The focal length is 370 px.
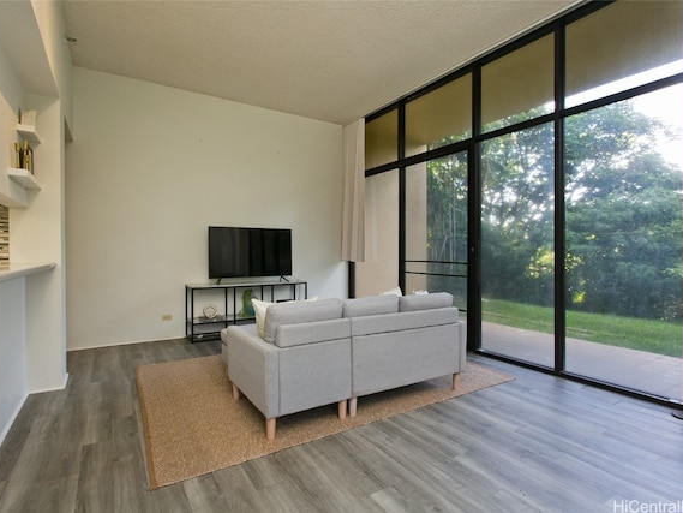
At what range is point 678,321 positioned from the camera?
9.31 feet

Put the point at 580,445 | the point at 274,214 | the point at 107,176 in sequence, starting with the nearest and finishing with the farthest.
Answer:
the point at 580,445
the point at 107,176
the point at 274,214

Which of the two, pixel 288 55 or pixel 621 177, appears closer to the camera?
pixel 621 177

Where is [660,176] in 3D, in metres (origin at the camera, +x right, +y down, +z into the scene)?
(2.44, -0.62, 2.91)

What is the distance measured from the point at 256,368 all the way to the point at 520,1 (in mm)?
3638

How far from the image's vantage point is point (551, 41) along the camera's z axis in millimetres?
3558

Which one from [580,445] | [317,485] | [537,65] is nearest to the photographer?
[317,485]

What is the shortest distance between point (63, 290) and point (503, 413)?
146 inches

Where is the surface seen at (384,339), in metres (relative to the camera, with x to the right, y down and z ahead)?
(0.31, 0.61, 2.72)

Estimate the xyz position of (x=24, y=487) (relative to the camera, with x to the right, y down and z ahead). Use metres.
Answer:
(-1.59, 1.15, 1.77)

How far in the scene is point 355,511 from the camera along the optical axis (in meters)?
1.66

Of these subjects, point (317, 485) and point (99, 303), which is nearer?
point (317, 485)

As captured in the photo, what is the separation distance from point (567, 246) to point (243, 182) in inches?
162

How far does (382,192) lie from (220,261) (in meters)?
2.66

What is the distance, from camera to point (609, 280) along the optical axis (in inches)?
126

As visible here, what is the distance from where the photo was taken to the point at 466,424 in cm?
252

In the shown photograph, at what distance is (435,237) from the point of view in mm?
4770

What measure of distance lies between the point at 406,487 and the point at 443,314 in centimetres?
147

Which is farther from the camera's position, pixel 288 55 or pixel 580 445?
pixel 288 55

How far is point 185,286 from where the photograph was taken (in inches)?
189

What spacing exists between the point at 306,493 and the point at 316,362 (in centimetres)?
77

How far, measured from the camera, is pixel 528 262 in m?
3.74

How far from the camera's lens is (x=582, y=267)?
3.36m
